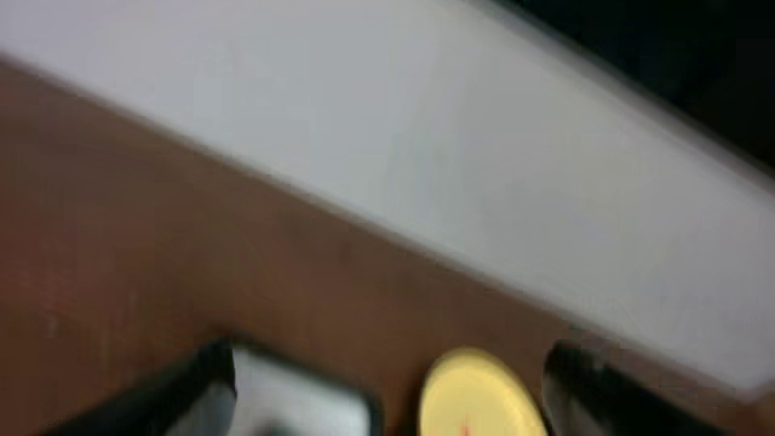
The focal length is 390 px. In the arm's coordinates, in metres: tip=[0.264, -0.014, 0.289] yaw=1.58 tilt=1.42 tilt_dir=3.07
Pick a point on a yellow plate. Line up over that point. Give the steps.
Yellow plate: pixel (478, 394)
Where the gripper would land: below the image
Offset right in the image ≈ 0.276 m
Offset up in the image ≈ 0.210 m
Image right, in the arm's axes = (cos(yaw), sin(yaw)) = (cos(1.58), sin(1.58)) = (-0.009, 1.000)
Image up, in the arm's axes = (-sin(yaw), cos(yaw)) = (-1.000, -0.009)
Move = offset right × image right + offset up × image up = 0.276 × (-0.009, 1.000) + 0.210 × (-1.000, -0.009) = (-0.212, 0.274) m
New position = tip + move = (0.264, -0.014) + (-0.212, 0.274) = (0.052, 0.260) m
Distance to move = √((-0.212)² + 0.274²) = 0.346 m
Already lined up (within 0.02 m)? 0.346 ≥ 0.02, so no
